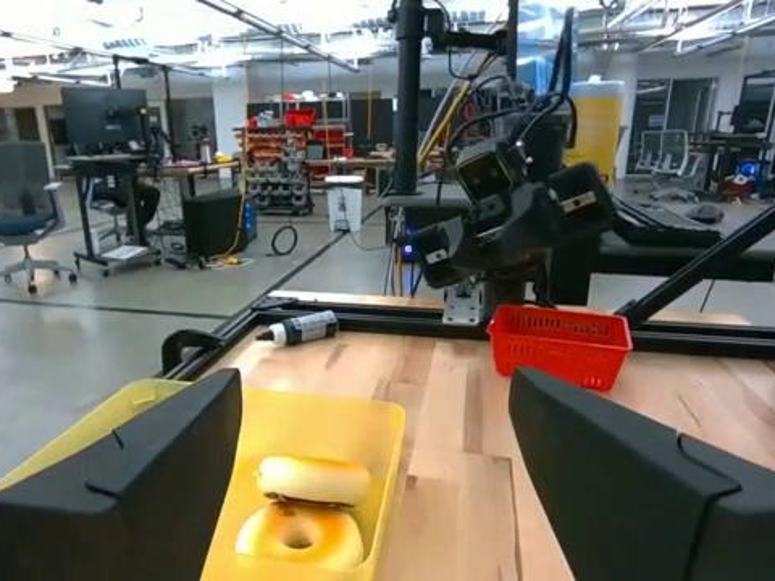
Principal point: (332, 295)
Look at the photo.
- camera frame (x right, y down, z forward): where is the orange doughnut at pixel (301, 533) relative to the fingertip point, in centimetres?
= (-3.1, 13.9, 23.6)
